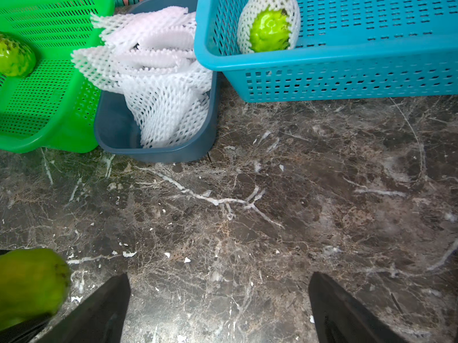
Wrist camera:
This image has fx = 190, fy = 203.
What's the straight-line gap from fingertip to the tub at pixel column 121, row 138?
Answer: roughly 9.9 in
